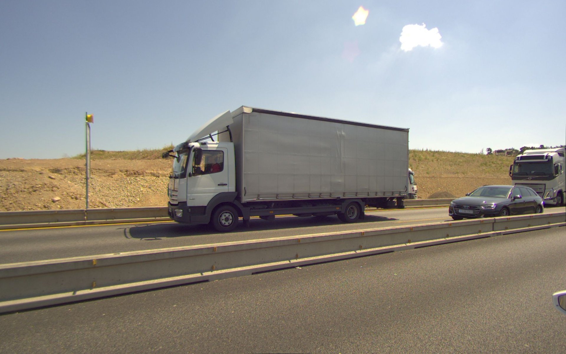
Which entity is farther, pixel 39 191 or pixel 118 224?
pixel 39 191

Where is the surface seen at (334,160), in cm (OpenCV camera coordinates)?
(171, -63, 1015)

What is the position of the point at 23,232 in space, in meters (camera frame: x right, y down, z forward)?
(-6.84, 1.35, 7.59)

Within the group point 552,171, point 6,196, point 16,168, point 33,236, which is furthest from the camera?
point 16,168

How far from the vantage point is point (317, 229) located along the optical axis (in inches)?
347

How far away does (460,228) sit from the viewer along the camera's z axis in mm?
7710

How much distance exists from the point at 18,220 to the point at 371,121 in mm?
11874

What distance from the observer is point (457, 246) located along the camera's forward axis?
666 centimetres

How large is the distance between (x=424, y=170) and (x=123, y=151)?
60916 millimetres

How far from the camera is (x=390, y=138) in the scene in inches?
457

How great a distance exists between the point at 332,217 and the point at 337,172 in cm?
195

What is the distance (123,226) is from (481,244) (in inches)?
385

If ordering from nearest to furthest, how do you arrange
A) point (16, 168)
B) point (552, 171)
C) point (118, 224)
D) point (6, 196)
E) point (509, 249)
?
point (509, 249) → point (118, 224) → point (6, 196) → point (552, 171) → point (16, 168)

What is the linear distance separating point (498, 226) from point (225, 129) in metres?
8.65

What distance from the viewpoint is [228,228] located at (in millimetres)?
8774

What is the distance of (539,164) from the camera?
72.0 ft

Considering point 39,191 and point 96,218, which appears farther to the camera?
point 39,191

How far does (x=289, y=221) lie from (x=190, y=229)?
126 inches

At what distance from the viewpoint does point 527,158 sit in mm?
20887

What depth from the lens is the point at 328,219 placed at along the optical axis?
1073 cm

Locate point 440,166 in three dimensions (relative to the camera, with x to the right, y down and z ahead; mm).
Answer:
(41575, -3306, 77733)

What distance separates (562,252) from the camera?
20.2 feet
